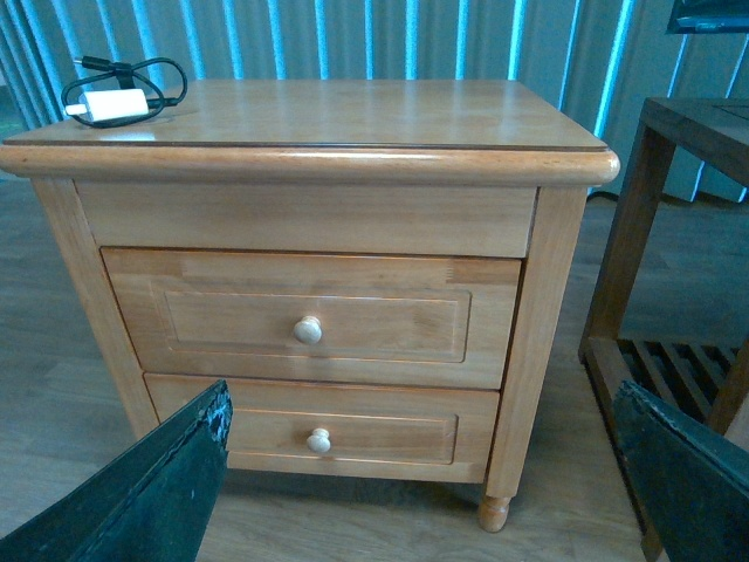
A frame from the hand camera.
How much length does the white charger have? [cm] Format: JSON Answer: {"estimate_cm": 6.7}
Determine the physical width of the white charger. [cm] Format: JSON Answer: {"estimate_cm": 2.4}
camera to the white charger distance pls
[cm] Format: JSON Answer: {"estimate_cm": 39.2}
